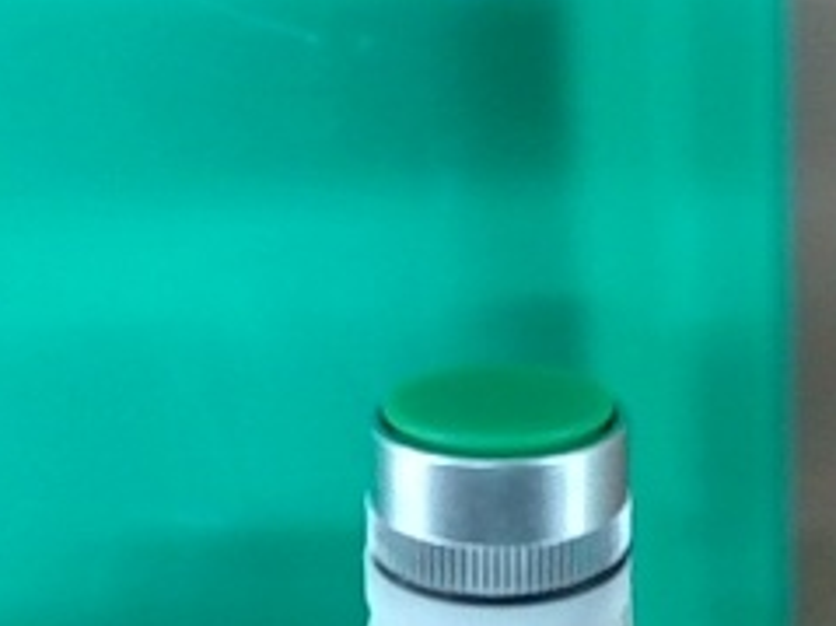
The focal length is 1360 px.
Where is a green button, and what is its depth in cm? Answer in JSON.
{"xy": [466, 410], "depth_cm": 13.8}
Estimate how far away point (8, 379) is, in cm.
20.3
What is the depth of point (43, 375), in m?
0.203
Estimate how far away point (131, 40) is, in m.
0.188
